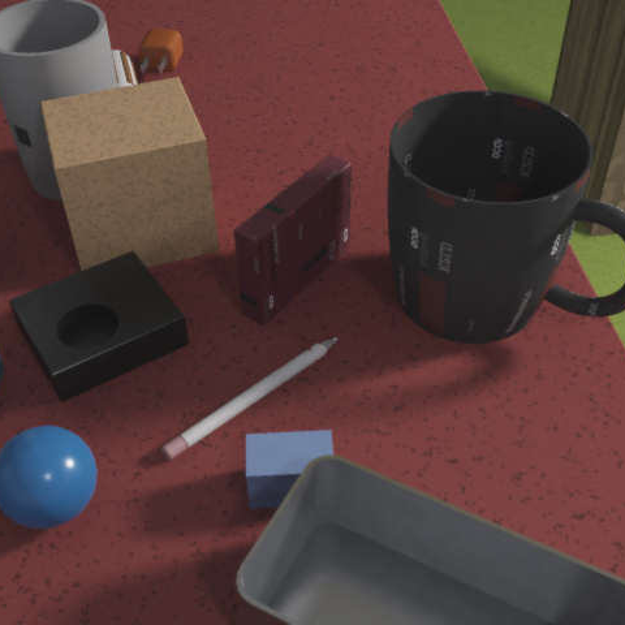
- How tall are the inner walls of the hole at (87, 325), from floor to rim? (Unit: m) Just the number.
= 0.011
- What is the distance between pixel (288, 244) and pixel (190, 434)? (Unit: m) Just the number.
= 0.109
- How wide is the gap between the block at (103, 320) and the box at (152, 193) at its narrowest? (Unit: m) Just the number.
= 0.006
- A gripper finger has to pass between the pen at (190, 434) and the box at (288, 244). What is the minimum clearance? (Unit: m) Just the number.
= 0.031
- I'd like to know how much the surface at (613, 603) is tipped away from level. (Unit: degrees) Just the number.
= 90
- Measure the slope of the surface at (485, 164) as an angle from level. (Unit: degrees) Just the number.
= 86
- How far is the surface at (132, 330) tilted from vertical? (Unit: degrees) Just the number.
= 89
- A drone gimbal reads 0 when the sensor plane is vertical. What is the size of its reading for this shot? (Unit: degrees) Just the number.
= 45
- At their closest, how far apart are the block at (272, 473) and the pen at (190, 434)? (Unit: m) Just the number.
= 0.026
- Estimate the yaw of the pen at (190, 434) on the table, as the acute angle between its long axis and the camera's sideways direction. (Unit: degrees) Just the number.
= 42
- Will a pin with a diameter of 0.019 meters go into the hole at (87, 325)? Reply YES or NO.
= YES
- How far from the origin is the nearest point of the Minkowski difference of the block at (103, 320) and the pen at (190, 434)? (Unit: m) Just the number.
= 0.047
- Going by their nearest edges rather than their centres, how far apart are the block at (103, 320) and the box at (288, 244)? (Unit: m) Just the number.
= 0.033
